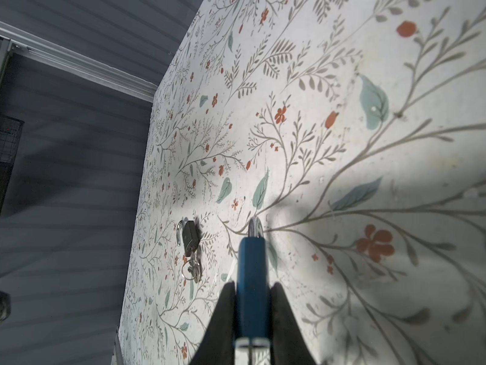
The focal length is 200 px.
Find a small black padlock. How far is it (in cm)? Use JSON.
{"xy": [188, 233], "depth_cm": 24.5}
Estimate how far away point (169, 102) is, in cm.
50.1
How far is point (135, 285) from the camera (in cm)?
49.8
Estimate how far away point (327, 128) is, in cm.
12.5
